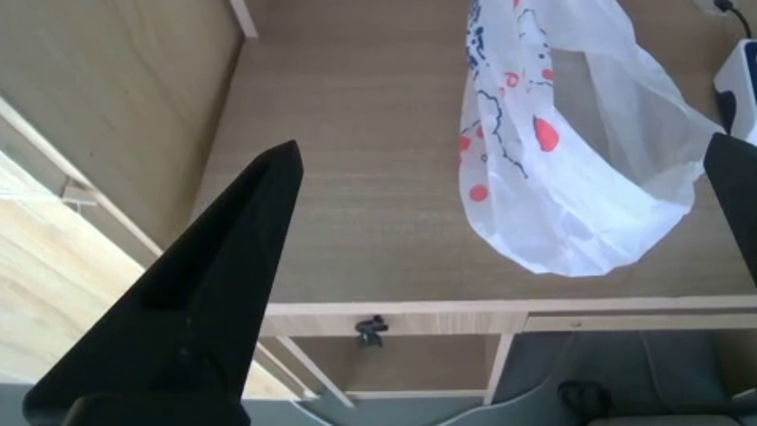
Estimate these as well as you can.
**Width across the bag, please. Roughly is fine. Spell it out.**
Twenty-eight centimetres

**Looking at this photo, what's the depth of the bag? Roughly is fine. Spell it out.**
Forty centimetres

